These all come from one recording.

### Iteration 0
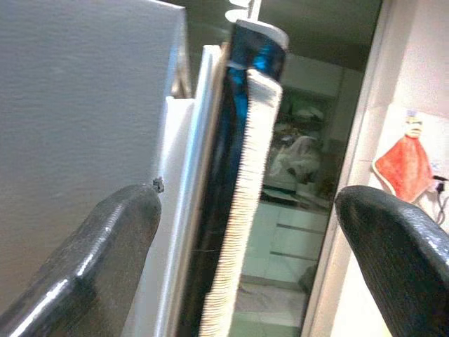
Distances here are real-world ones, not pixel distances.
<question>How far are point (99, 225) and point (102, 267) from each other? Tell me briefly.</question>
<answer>Estimated: 1.0cm.</answer>
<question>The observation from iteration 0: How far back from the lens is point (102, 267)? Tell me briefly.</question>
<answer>Estimated at 6.2cm.</answer>
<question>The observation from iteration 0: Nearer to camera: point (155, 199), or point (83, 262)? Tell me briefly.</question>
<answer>I'd say point (83, 262).</answer>

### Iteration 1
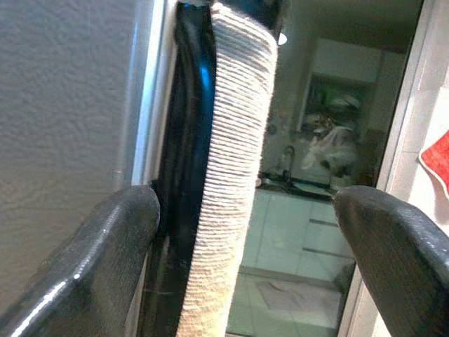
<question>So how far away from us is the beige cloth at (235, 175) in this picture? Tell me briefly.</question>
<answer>Depth: 9.8cm.</answer>

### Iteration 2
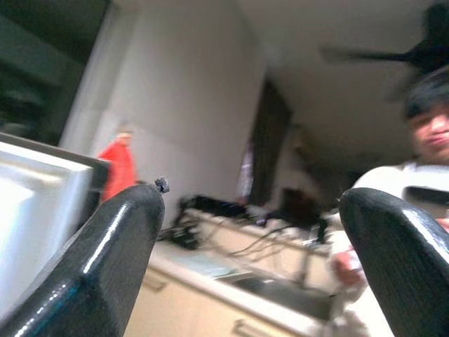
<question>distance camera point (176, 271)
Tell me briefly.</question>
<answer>I'd estimate 112.6cm.</answer>
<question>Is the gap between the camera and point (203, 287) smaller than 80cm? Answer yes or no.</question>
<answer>No</answer>
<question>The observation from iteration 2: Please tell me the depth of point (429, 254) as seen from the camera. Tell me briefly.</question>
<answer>Somewhere near 6.4cm.</answer>
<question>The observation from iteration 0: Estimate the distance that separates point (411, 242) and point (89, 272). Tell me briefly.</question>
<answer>I get 7.1cm.</answer>
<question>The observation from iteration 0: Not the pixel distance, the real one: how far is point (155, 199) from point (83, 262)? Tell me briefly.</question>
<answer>Roughly 4.3cm.</answer>
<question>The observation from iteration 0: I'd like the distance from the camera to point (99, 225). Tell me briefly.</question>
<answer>That's 6.7cm.</answer>
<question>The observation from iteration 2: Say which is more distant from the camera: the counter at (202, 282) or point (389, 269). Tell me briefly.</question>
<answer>The farther one is the counter at (202, 282).</answer>
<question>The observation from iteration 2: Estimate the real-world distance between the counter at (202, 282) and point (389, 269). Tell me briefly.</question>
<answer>It's about 109.1cm.</answer>
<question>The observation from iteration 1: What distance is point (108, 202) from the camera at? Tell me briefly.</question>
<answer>Roughly 8.3cm from the viewpoint.</answer>
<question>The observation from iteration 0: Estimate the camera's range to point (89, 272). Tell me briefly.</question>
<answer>Approximately 5.8cm.</answer>
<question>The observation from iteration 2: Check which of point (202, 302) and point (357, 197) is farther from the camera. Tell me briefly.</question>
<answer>That would be point (202, 302).</answer>
